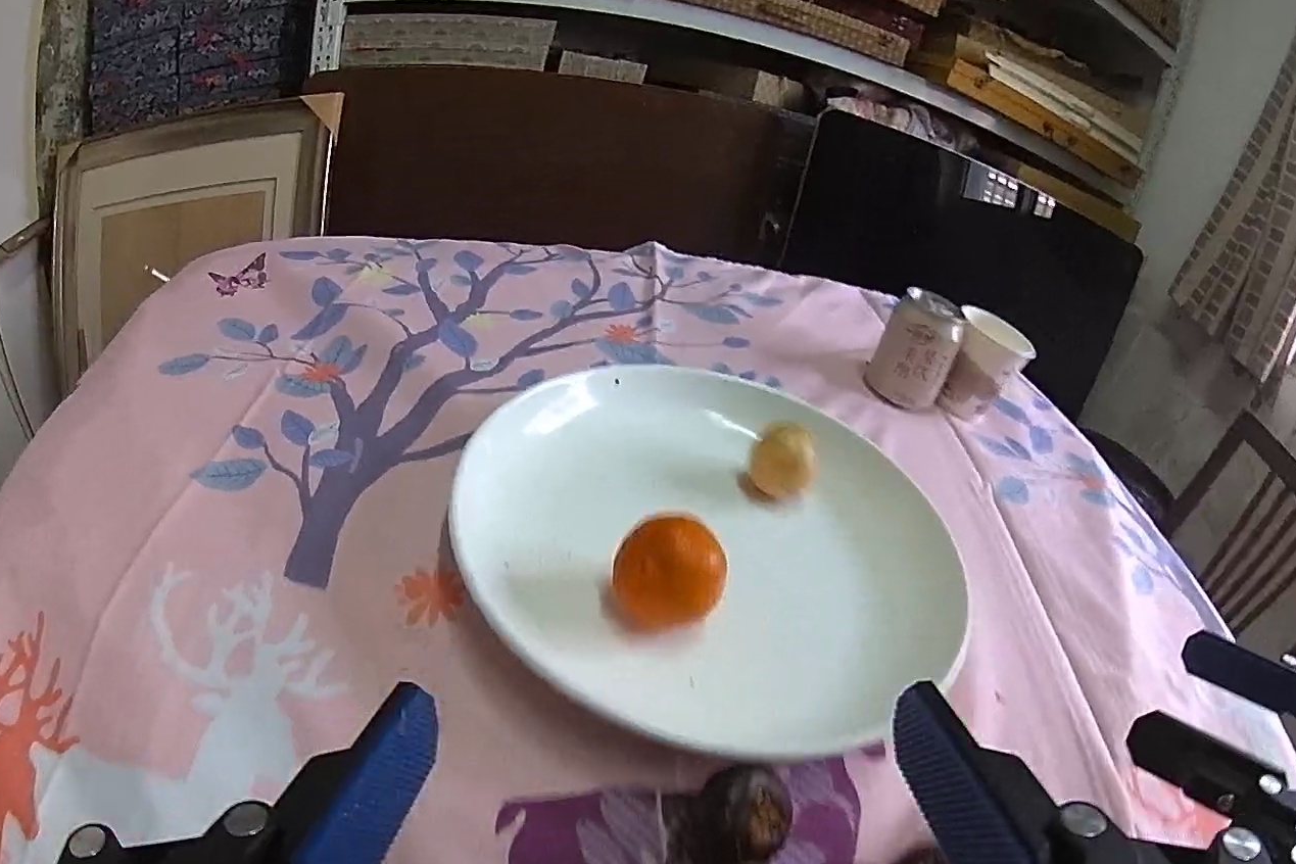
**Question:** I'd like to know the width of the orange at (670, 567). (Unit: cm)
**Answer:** I'd say 5cm.

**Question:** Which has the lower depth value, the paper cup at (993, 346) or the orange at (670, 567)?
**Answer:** The orange is closer.

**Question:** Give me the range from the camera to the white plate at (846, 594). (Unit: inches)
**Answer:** Approximately 12in.

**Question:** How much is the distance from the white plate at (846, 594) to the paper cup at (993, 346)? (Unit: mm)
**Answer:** Straight line: 289mm.

